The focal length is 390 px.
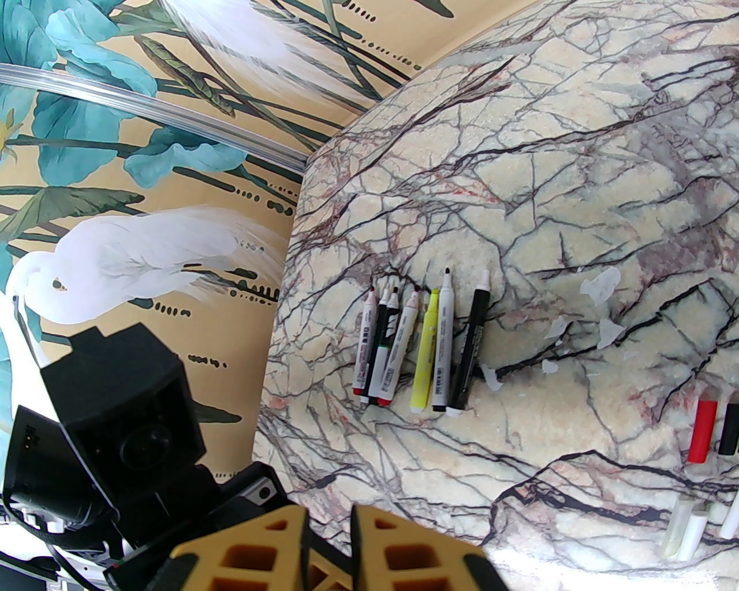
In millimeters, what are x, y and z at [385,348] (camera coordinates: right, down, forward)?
(55, 53, 413)

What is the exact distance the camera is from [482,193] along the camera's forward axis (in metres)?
0.360

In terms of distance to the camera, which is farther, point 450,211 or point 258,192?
point 258,192

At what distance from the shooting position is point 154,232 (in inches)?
27.54

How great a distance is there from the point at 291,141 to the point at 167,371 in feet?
2.631

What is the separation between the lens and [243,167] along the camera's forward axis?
2.668 ft

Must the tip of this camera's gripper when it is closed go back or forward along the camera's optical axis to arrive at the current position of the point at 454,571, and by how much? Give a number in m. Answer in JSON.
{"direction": "back", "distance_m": 0.037}

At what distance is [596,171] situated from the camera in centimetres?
24.7

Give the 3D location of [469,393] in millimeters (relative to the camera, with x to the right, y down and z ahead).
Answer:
(118, 82, 318)

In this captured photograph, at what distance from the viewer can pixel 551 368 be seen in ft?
0.839

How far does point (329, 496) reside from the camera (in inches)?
17.56

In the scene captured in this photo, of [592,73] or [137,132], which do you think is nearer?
[592,73]

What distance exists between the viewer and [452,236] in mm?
385

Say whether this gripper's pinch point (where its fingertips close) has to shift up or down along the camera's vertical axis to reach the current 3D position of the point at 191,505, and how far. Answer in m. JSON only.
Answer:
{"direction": "down", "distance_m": 0.039}

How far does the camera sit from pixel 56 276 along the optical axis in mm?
587

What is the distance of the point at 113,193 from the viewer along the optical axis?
2.159 ft

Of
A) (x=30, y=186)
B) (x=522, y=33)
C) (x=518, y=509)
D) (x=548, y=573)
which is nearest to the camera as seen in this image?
(x=548, y=573)

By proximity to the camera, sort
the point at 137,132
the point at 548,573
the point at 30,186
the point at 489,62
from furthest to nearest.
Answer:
the point at 137,132 > the point at 30,186 > the point at 489,62 > the point at 548,573

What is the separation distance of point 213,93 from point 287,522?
78.0 centimetres

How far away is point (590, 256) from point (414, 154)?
0.294 metres

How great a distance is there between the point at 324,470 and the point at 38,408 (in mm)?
547

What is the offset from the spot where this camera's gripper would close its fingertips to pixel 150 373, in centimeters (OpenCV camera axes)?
(-5.3, -2.8, 0.8)

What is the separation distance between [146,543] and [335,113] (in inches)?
28.93

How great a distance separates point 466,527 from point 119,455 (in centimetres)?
29.1

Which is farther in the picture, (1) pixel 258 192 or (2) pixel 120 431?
(1) pixel 258 192

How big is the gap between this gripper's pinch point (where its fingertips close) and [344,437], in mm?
385

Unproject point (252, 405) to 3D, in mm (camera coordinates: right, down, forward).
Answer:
(-167, 217, 767)
